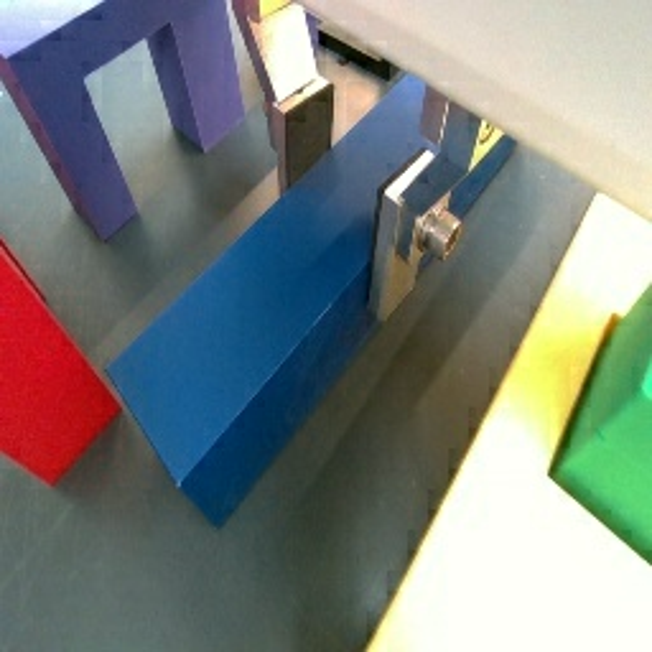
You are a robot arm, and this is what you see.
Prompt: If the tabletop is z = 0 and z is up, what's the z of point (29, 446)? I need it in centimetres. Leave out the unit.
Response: 1.6

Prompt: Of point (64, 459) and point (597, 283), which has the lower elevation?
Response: point (64, 459)

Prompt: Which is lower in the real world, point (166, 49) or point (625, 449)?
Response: point (166, 49)

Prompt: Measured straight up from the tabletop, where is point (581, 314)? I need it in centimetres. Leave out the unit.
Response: 5.3

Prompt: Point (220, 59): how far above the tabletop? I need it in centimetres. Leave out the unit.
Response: 2.9

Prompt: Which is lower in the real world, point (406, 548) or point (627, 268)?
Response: point (406, 548)

